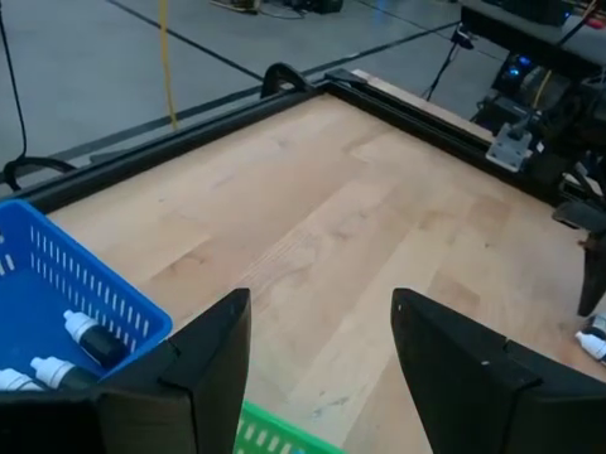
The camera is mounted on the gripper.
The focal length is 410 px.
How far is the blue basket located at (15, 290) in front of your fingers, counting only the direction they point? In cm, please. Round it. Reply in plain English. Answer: That'd be 16 centimeters.
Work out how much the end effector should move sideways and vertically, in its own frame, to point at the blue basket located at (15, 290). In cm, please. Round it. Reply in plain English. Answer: Shift 20 centimeters left and 8 centimeters down.
